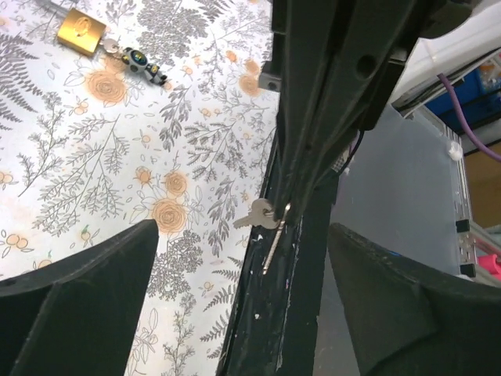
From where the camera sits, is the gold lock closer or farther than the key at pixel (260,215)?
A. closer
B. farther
B.
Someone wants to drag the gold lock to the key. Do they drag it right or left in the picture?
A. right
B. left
A.
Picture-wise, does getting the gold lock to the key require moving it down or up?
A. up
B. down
B.
